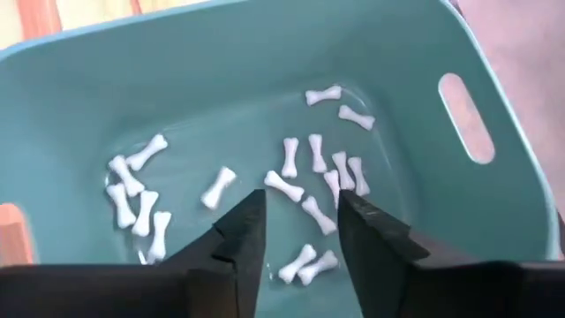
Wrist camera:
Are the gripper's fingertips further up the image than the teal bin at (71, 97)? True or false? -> False.
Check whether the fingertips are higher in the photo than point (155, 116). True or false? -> False.
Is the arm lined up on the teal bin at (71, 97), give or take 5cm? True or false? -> False.
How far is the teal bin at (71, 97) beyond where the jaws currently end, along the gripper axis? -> Roughly 2.4cm ahead of the tips.
